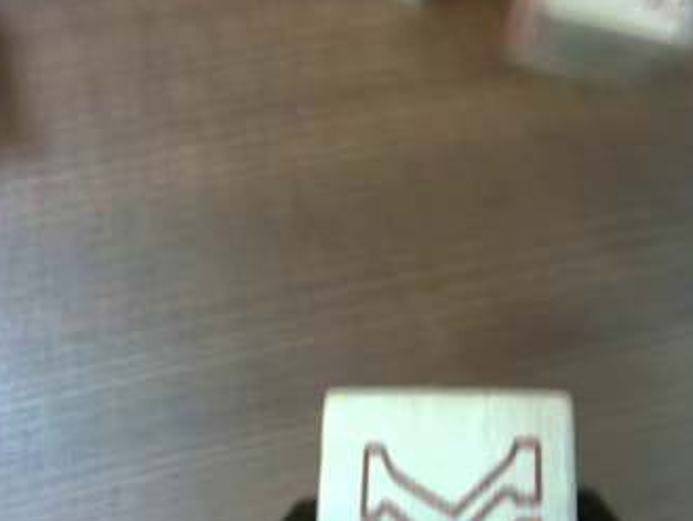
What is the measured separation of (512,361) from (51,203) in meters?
0.111

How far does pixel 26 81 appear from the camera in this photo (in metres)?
0.168

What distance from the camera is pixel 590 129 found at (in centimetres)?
16.3

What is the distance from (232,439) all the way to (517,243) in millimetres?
80

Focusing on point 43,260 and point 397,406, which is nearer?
point 397,406

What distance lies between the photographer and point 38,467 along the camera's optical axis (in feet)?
0.524

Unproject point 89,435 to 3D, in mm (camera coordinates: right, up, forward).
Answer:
(-56, -39, 160)

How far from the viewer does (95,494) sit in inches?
6.25

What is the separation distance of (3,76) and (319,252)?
8.1 cm

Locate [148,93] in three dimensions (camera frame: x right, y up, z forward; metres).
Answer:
(-0.044, 0.038, 0.167)

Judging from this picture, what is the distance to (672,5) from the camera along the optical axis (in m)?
0.134

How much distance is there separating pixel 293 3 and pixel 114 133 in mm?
51

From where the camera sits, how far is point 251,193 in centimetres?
16.4

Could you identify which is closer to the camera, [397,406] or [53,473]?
[397,406]

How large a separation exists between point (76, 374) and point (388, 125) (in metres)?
0.090

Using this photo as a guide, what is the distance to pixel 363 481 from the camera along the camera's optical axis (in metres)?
0.080

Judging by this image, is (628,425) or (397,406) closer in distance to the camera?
(397,406)

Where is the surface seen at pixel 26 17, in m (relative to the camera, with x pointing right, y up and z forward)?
(-0.071, 0.055, 0.169)

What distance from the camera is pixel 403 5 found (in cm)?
16.7

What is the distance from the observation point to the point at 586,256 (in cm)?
16.0

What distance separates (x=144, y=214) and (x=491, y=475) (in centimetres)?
11.2
